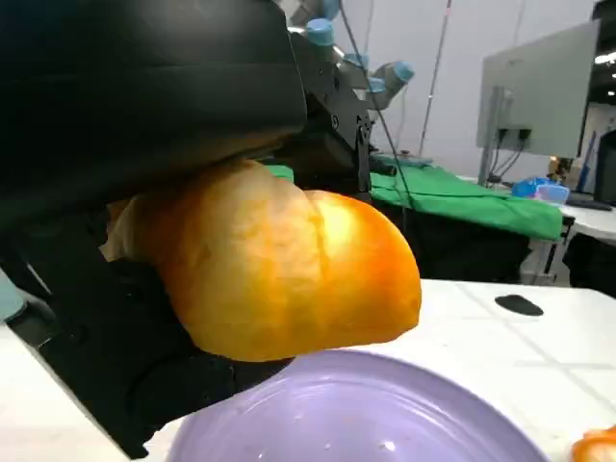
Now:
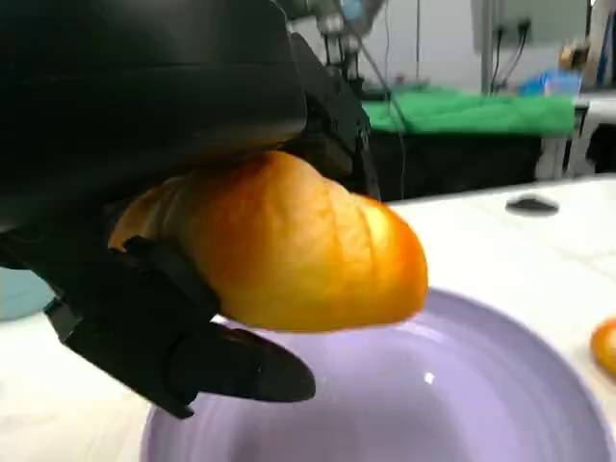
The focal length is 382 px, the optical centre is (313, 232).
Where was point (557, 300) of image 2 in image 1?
[537, 403]
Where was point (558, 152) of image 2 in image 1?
[542, 257]
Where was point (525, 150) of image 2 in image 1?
[512, 249]
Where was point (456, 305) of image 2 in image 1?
[450, 392]
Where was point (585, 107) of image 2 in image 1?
[573, 217]
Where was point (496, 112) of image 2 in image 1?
[493, 207]
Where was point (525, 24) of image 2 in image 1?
[525, 131]
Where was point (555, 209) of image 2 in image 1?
[539, 312]
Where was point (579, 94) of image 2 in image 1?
[566, 204]
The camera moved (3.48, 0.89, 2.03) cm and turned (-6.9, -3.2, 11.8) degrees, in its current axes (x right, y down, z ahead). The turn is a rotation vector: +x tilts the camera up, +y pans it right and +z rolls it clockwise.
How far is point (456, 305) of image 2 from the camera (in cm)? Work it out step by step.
In image 1: (450, 392)
Lens distortion: small
Corrected for the turn = (450, 392) rotated by (6.9, 3.2, -11.8) degrees = (494, 311)
Parallax in x = 494 - 456 = 38 px
Pixels from centre = 494 - 313 = 181 px
Depth = (focal length * move right - pixels from centre * move ahead) / parallax = (382 * 3.48 - 181 * 2.03) / 38 = (1329.36 - 367.43) / 38 = 961.93 / 38 = 25.3 cm
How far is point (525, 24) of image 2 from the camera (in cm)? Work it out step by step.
In image 1: (525, 131)
Lens distortion: small
Corrected for the turn = (525, 131) rotated by (6.9, 3.2, -11.8) degrees = (532, 28)
Parallax in x = 532 - 525 = 7 px, too small to triangulate
Estimated depth ~ 113.8 cm
